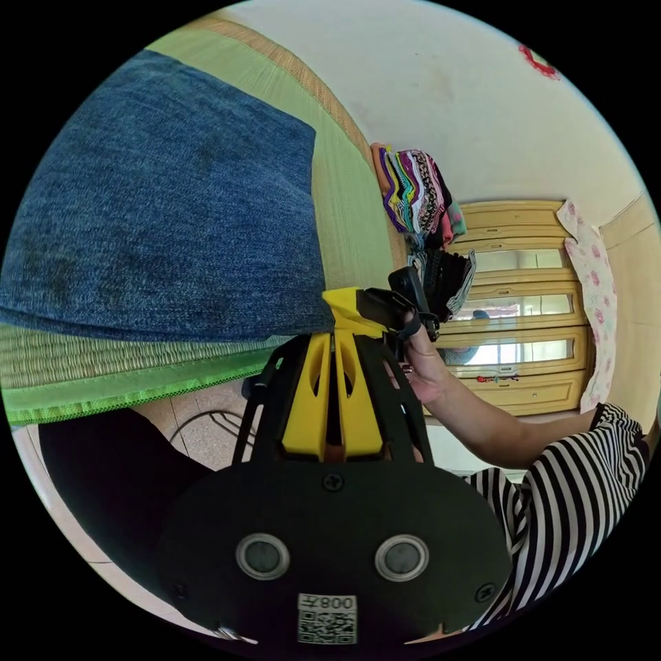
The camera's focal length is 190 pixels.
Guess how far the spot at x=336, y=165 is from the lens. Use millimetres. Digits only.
563
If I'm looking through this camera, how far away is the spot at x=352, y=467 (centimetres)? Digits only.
5
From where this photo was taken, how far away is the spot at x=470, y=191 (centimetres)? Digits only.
146
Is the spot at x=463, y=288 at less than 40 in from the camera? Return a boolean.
False
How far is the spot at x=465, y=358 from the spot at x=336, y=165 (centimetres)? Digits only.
235
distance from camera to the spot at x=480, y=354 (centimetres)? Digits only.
192
